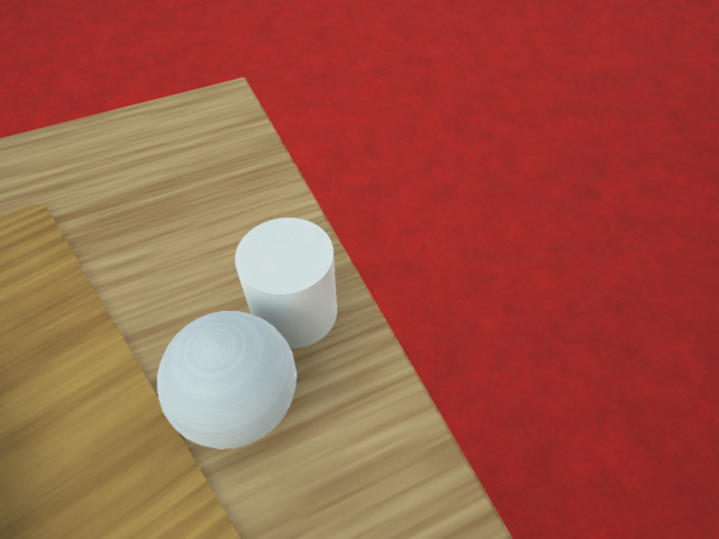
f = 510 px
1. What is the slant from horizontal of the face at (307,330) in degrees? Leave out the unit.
90
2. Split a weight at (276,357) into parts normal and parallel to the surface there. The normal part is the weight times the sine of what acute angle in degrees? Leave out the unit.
37
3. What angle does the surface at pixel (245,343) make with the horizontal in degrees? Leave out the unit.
23
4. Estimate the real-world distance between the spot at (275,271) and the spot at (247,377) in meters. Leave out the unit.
0.05
